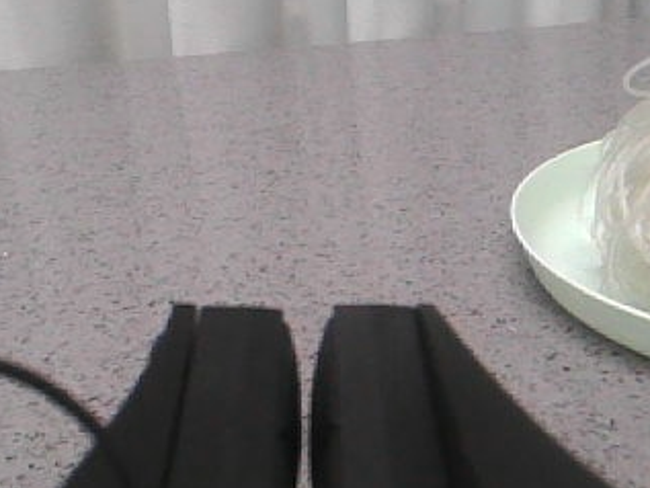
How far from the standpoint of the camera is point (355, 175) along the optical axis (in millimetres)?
461

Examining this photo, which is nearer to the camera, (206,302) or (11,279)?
(206,302)

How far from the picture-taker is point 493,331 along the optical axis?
1.072 feet

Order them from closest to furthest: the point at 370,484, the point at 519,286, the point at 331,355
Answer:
the point at 370,484
the point at 331,355
the point at 519,286

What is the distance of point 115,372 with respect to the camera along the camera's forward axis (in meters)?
0.32

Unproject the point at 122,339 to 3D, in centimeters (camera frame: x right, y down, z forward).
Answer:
(-6.7, 3.1, 33.8)

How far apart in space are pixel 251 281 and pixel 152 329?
0.04m

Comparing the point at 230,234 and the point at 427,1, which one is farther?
the point at 427,1

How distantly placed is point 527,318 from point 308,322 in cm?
7.2

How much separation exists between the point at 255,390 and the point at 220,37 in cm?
62.5

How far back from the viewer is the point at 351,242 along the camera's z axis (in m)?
0.40

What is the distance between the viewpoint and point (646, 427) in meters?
0.28

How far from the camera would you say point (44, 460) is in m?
0.28

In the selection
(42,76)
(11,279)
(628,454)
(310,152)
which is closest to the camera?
(628,454)

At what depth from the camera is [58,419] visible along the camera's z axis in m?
0.30

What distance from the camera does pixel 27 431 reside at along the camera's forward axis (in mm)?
295

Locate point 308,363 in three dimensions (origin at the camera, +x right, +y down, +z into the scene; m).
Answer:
(-0.005, 0.036, 0.308)

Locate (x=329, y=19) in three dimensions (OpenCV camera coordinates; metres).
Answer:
(0.003, -0.162, 0.714)

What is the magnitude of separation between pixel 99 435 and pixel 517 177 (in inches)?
14.66

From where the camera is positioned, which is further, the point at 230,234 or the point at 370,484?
the point at 230,234

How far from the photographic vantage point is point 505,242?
1.262ft

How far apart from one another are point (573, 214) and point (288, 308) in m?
0.12

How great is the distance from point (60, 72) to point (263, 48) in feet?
0.47
